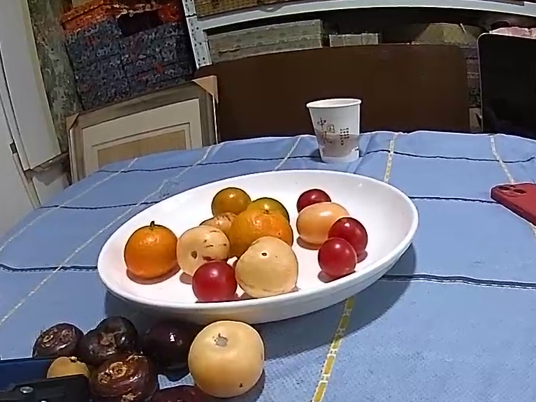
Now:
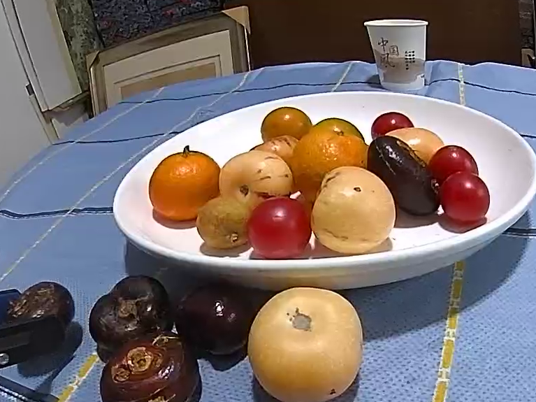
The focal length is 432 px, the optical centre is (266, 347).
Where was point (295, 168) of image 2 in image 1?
[231, 239]
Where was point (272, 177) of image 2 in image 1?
[214, 246]
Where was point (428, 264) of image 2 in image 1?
[316, 302]
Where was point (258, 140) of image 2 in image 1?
[208, 215]
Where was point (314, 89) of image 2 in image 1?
[263, 164]
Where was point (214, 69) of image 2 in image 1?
[184, 136]
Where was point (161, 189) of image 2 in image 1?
[133, 254]
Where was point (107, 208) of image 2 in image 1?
[91, 267]
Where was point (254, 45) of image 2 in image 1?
[221, 113]
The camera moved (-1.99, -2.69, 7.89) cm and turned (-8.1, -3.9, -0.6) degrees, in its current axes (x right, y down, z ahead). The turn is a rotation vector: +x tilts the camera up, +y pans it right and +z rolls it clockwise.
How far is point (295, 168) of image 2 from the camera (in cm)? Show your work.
Same point in image 1: (231, 239)
Lens distortion: too large to triangulate
Depth by eye ≈ 21.6 cm
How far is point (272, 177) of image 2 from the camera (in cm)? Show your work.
Same point in image 1: (214, 246)
Lens distortion: too large to triangulate
Depth by eye ≈ 21.0 cm
